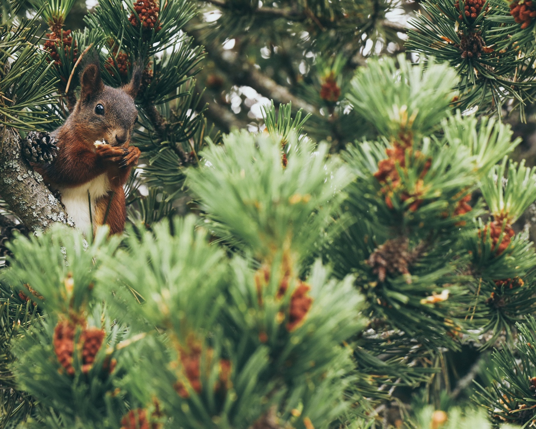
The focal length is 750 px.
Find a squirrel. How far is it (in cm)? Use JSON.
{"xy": [91, 156], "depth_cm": 87.3}
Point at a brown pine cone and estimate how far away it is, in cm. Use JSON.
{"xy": [39, 147], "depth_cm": 74.0}
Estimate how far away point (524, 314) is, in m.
0.612
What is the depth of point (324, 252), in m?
0.538
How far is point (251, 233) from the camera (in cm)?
47.6
